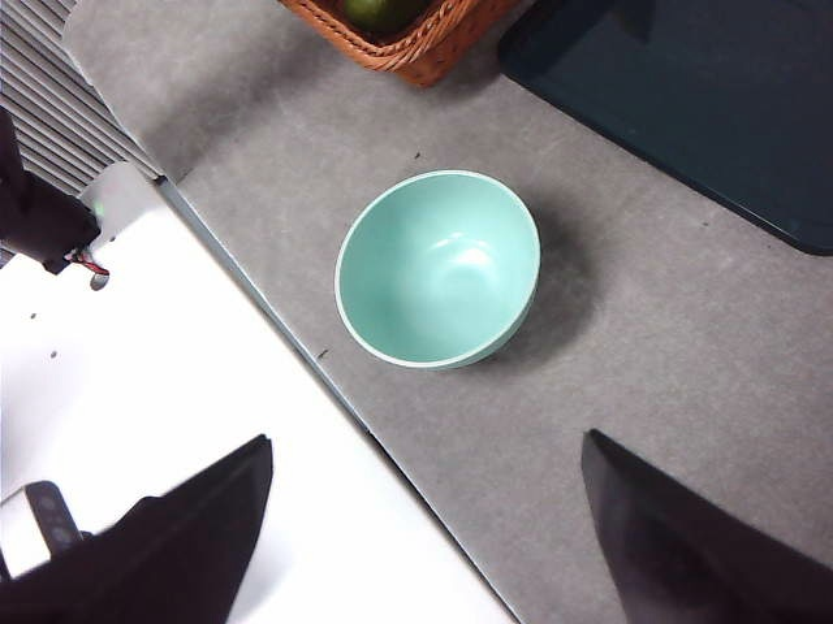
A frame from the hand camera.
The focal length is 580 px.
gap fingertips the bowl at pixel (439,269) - 26.2 cm
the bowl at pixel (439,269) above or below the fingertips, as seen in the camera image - above
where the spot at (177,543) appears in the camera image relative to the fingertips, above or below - below
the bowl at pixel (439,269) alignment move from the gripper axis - 0.8 cm to the right; 4.1 cm down
